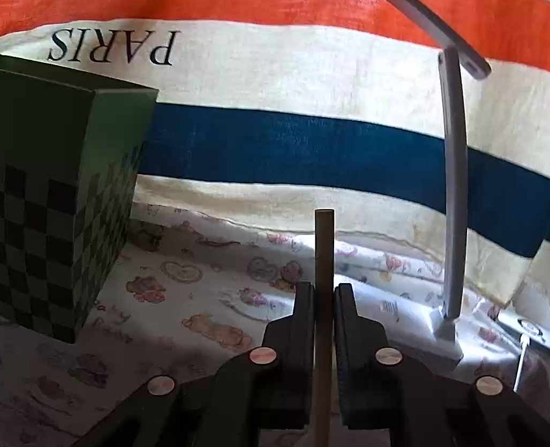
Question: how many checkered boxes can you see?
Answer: there's one checkered box, over on the left.

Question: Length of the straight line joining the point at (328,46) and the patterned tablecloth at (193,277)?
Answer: 8.6 inches

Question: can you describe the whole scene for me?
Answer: a black gripper is holding a thin brownish stick upright over a pale cloth printed with hearts and other small pictures. there's a dark green checkered box on the left and a grey jointed stand, like a desk lamp's, on the right. behind them is a striped fabric in orange-red, cream and navy with upside-down lettering that says paris.

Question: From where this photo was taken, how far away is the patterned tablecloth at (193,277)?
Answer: 10.3 inches

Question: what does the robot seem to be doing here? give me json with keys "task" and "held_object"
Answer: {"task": "holding a thin stick upright between the gripper fingers, possibly to move or place it", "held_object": "thin wooden-looking stick"}

